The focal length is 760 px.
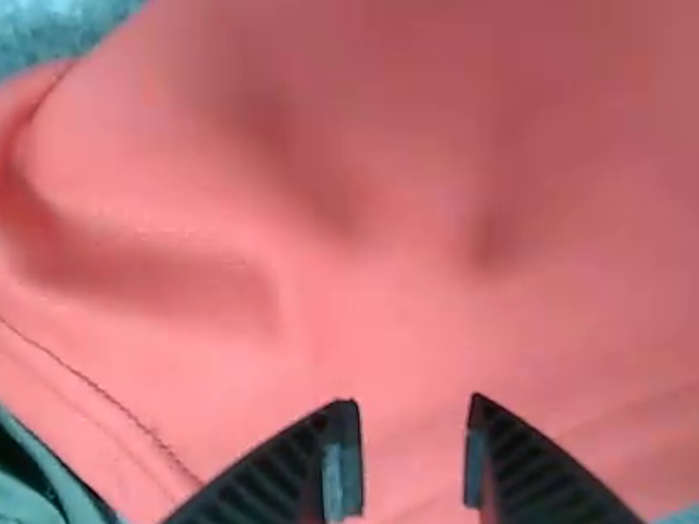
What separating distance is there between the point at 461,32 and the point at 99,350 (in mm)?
98

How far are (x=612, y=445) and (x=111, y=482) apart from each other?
0.12 meters

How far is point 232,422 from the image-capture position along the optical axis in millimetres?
174

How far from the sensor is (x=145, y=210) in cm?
15.3

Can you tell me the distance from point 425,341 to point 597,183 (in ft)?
0.16

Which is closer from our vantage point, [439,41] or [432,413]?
[439,41]

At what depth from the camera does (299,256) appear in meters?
0.15

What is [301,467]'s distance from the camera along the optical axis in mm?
111

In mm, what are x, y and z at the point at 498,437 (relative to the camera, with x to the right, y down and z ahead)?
(23, 27, 114)

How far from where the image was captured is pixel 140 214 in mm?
154

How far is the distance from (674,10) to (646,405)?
87 mm

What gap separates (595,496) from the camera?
96mm

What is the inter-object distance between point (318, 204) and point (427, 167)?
0.90 inches

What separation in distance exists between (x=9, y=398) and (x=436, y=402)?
0.306 feet

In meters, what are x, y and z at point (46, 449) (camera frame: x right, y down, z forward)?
(-0.068, 0.042, 0.176)

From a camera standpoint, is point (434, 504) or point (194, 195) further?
point (434, 504)

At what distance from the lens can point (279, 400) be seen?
0.17 m

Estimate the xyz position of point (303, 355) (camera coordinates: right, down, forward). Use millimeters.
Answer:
(-10, 20, 165)

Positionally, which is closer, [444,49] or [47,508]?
[444,49]

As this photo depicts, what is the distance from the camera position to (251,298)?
0.523 feet

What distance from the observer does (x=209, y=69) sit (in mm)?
144
